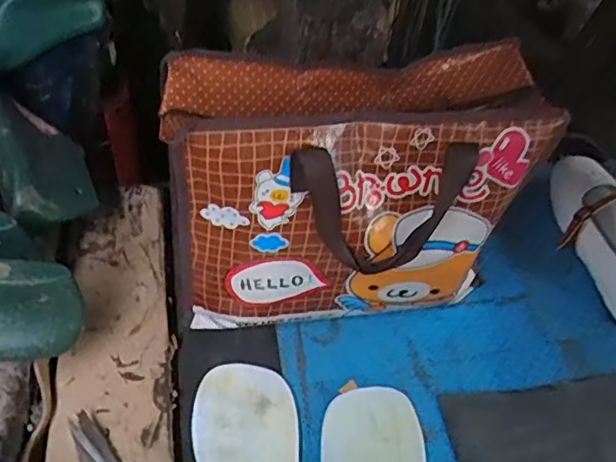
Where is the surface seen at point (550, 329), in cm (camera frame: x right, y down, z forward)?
(26.2, 10.6, 63.1)

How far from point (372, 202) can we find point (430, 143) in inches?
2.63

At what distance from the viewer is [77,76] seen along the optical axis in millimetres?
726

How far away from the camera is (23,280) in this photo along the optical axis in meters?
0.434

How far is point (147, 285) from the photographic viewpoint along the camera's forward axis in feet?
1.934

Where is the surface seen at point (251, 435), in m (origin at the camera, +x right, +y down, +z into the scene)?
(-0.050, 0.182, 0.518)

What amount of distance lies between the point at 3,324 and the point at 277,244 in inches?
8.80

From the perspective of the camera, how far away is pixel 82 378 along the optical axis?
1.701 feet

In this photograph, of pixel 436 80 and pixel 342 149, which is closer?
pixel 342 149

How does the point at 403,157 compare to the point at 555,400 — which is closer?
the point at 403,157

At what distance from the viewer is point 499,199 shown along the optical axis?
504mm

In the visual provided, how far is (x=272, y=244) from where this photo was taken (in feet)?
1.590

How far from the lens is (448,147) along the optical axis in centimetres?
47.1

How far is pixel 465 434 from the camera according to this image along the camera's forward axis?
0.543 m

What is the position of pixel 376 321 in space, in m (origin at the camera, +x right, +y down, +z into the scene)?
(0.072, 0.095, 0.613)

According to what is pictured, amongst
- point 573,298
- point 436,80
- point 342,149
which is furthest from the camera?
point 573,298

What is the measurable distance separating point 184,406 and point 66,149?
0.948ft

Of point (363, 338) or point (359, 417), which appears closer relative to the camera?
point (359, 417)

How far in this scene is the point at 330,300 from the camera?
0.555 metres

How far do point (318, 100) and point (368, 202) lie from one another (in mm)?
97

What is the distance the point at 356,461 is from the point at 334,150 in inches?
10.75

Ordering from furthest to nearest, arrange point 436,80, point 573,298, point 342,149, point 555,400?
point 573,298 → point 555,400 → point 436,80 → point 342,149

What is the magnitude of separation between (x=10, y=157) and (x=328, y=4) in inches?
13.39
